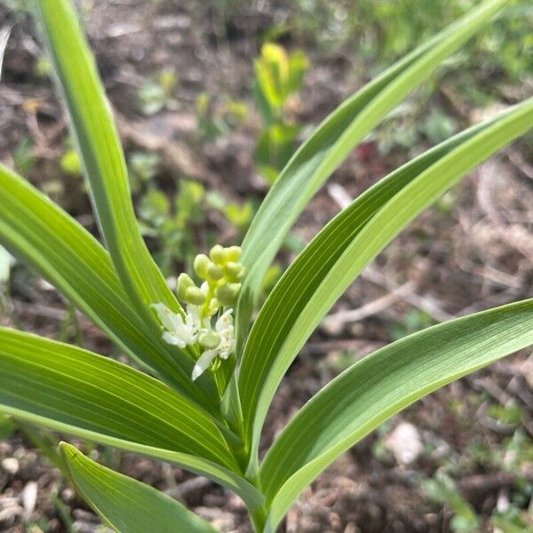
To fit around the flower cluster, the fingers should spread 16mm.
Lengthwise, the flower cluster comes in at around 28mm.
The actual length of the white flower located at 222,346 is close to 17mm.
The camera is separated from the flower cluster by 207mm.
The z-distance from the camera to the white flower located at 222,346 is 208mm.
